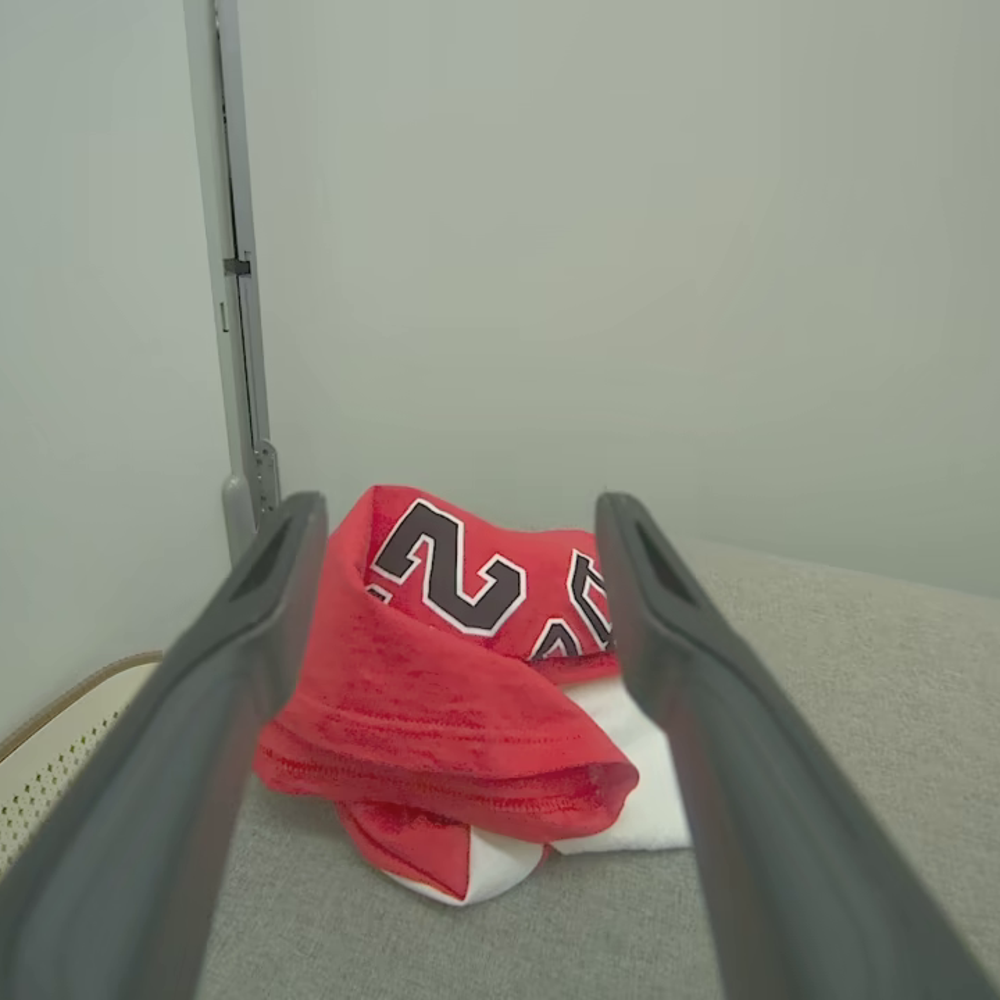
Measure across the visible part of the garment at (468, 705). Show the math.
Real span ≈ 15.3 cm
Opposite edges: (408, 882), (527, 532)
Span in the image = √((527 − 408)² + (882 − 532)²) = 370 px
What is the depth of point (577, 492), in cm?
84.0
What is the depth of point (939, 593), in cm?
47.4
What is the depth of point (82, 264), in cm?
58.7
